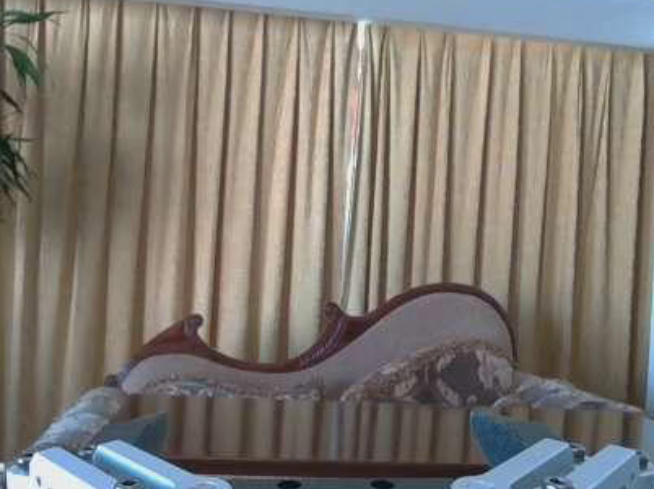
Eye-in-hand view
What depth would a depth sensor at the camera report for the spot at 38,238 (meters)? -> 2.98 m
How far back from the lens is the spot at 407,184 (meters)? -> 3.35 m
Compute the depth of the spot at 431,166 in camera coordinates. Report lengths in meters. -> 3.38 m
